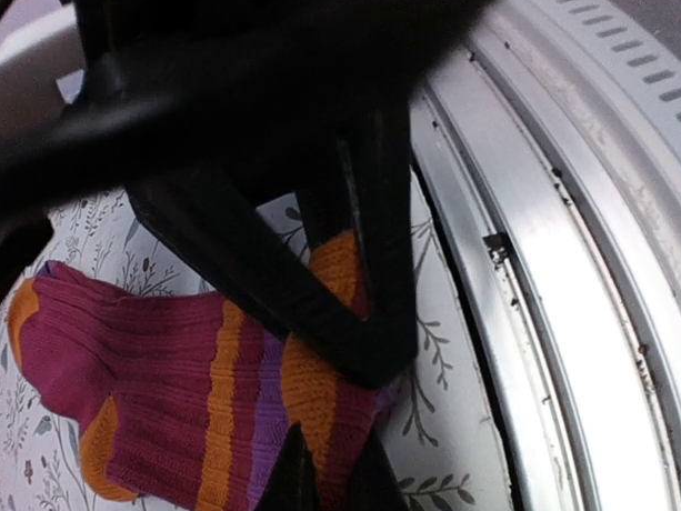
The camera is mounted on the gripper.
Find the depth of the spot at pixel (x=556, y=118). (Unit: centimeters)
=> 11.6 cm
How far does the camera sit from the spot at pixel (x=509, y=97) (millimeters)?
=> 131 mm
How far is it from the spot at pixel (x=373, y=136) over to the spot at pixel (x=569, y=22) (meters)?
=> 0.136 m
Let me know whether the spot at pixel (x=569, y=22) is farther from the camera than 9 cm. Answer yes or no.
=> Yes
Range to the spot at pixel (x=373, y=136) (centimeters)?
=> 7.9 cm
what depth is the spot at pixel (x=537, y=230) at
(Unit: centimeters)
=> 10.6 cm
